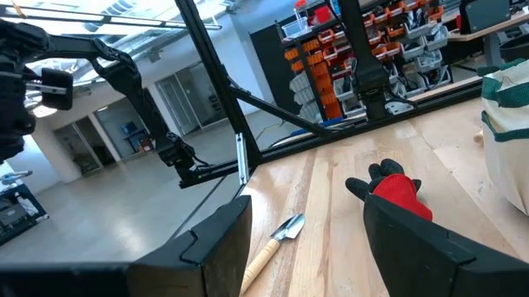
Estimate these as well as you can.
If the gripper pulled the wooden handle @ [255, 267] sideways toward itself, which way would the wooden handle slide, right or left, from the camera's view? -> right
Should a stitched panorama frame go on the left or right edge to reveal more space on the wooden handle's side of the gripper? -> left
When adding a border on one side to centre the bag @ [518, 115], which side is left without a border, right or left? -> left
